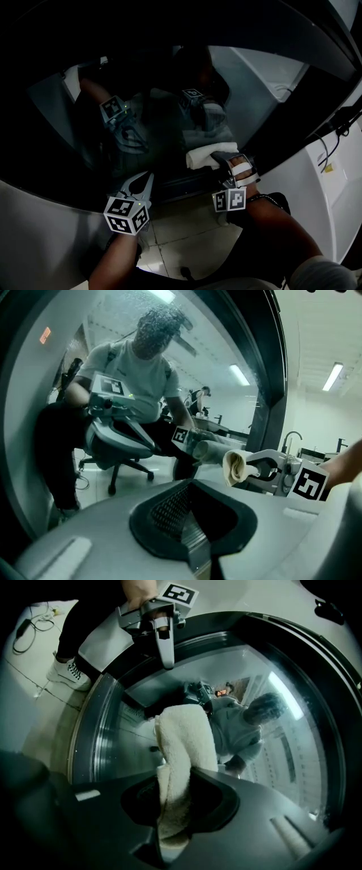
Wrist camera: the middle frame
Q: depth of the point at (109, 352)
Options: 0.517 meters | 0.338 meters | 0.792 meters | 1.213 meters
A: 0.338 meters
Q: When you look at this picture and think about how far things are from the camera, which would you say is nearer, the point at (134, 407) or the point at (116, 473)?
Options: the point at (134, 407) | the point at (116, 473)
A: the point at (134, 407)
Q: Work out how far the point at (262, 442) is from the camera's viewpoint.
Options: 0.543 meters | 1.070 meters | 0.276 meters
A: 0.543 meters
Q: which is deeper the point at (237, 456) or the point at (164, 365)
Options: the point at (237, 456) | the point at (164, 365)
A: the point at (164, 365)
Q: Check whether the distance from the camera to the point at (258, 423) exceeds 0.33 meters.
Options: Yes | No
A: Yes
